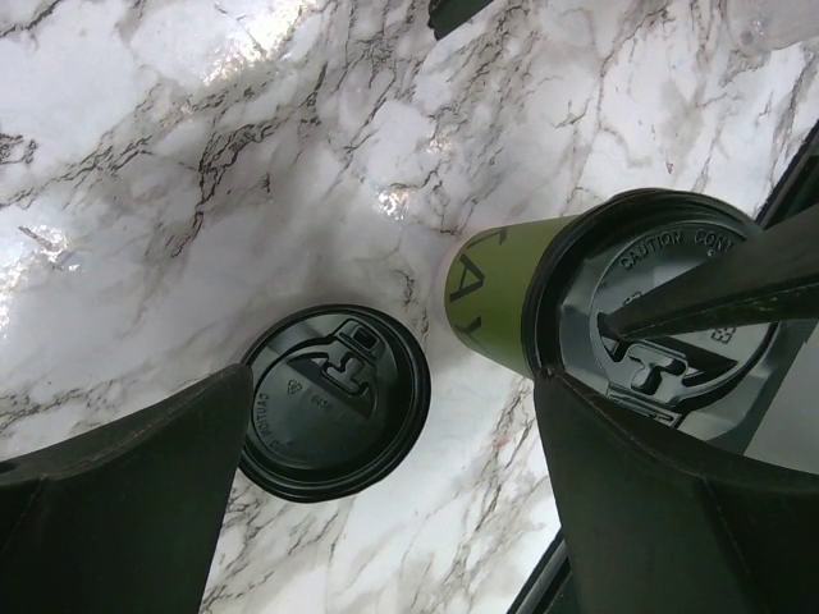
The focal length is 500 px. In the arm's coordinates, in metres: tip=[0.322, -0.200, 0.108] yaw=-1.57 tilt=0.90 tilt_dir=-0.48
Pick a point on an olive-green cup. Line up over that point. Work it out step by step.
Olive-green cup: pixel (488, 278)
Where the gripper would land: (304, 338)
Error right in the picture ~ 0.065 m
Error up in the picture ~ 0.026 m
Picture right, in the arm's axes = (cos(yaw), sin(yaw)) = (cos(-1.57), sin(-1.57)) = (0.001, -1.000)
Picture up, in the arm's axes = (-sin(yaw), cos(yaw)) = (1.000, 0.001)
Move = error right * picture right + error up * picture up = 0.065 * (0.001, -1.000) + 0.026 * (1.000, 0.001) = (0.026, -0.065) m
Goal = tip + move = (0.322, -0.200) + (0.026, -0.065) = (0.348, -0.265) m
Length of the move = sqrt(0.026**2 + (-0.065)**2) = 0.070 m
Already lined up (within 0.02 m)? 0.070 >= 0.02, so no
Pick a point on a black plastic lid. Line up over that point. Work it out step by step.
Black plastic lid: pixel (339, 370)
Where the gripper would land: (304, 338)
Error right in the picture ~ 0.016 m
Error up in the picture ~ -0.016 m
Picture right, in the arm's axes = (cos(yaw), sin(yaw)) = (cos(-1.57), sin(-1.57)) = (0.001, -1.000)
Picture up, in the arm's axes = (-sin(yaw), cos(yaw)) = (1.000, 0.001)
Move = error right * picture right + error up * picture up = 0.016 * (0.001, -1.000) + (-0.016) * (1.000, 0.001) = (-0.016, -0.016) m
Goal = tip + move = (0.322, -0.200) + (-0.016, -0.016) = (0.306, -0.216) m
Length of the move = sqrt((-0.016)**2 + (-0.016)**2) = 0.023 m
Already lined up (within 0.02 m)? 0.023 >= 0.02, so no
